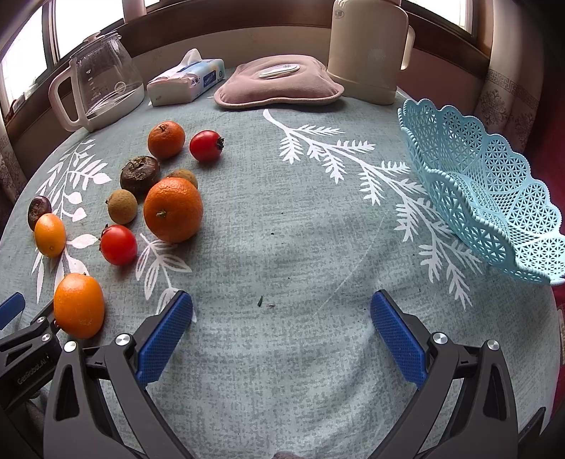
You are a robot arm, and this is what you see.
Give me the depth of the spot at (303, 415). Give it in cm. Answer: Around 7.4 centimetres.
If you stretched a string from the spot at (400, 183) straight to the spot at (168, 232), how long would it be in cm? Answer: It comes to 17.9 centimetres.
the spot at (400, 183) or the spot at (383, 290) nearer to camera Answer: The spot at (383, 290) is closer.
From the camera's point of view, which is nearer: the spot at (124, 211) or the spot at (191, 110)? Answer: The spot at (124, 211) is closer.
Find the depth of the spot at (168, 232). Give it in cm. Answer: Its depth is about 11.5 centimetres.
Can you tell how far the spot at (123, 204) is from the camera in cm? Answer: It's roughly 13.0 centimetres from the lens.
how far apart the spot at (191, 110) and the spot at (303, 415)
Give it in cm. Answer: I'd say 32.4 centimetres.
